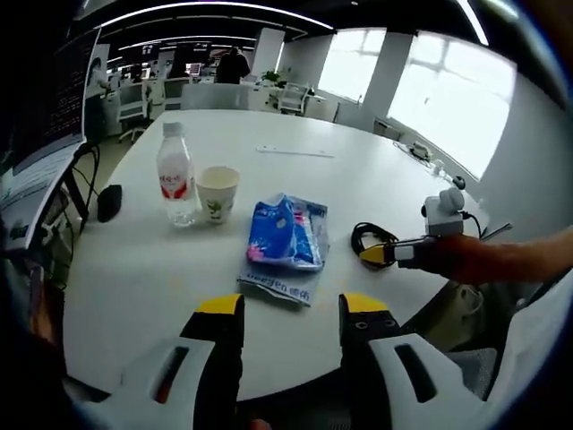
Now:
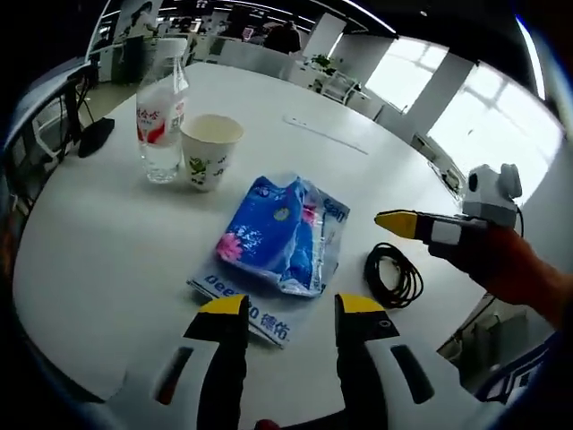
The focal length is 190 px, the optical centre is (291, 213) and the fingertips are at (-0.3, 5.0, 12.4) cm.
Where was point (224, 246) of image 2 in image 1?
[251, 253]
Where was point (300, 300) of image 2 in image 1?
[310, 274]
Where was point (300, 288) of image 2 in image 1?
[308, 264]
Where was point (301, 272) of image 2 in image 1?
[305, 256]
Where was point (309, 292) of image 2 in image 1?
[314, 265]
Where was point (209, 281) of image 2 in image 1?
[250, 276]
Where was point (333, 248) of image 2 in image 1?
[323, 236]
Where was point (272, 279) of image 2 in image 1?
[288, 261]
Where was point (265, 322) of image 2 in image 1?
[292, 292]
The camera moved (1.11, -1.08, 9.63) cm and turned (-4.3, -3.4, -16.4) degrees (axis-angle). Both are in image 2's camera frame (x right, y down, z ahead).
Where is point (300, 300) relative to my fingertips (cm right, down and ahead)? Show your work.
In image 1: (310, 274)
Lens distortion: small
Corrected for the turn = (310, 274) rotated by (4.3, 3.4, 16.4) degrees = (305, 263)
Shift in y = 263 - 300 = -37 px
Pixels from centre = 263 - 213 = 50 px
Depth = (focal length * move down - pixels from centre * move ahead) / shift = (190 * (-1.08) - 50 * 9.63) / (-37) = (-205.2 - 481.5) / (-37) = -686.7 / (-37) = 18.6 cm
Right of the camera ~ 0.9 cm
Down from the camera ~ 9.2 cm
From the fingertips = (right, down, depth) - fingertips = (0.9, 9.2, 18.6) - (-0.3, 5.0, 12.4) = (1.2, 4.2, 6.2) cm
Between the fingers? no
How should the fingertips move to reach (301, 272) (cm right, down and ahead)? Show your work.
In image 1: (305, 256)
Lens distortion: small
Corrected for the turn = (305, 256) rotated by (4.3, 3.4, 16.4) degrees = (305, 245)
Shift in y = 245 - 272 = -27 px
Pixels from centre = 245 - 213 = 32 px
Depth = (focal length * move down - pixels from centre * move ahead) / shift = (190 * (-1.08) - 32 * 9.63) / (-27) = (-205.2 - 308.16) / (-27) = -513.36 / (-27) = 19.0 cm
Right of the camera ~ 1.0 cm
Down from the camera ~ 6.1 cm
From the fingertips = (right, down, depth) - fingertips = (1.0, 6.1, 19.0) - (-0.3, 5.0, 12.4) = (1.3, 1.1, 6.6) cm
Between the fingers? no
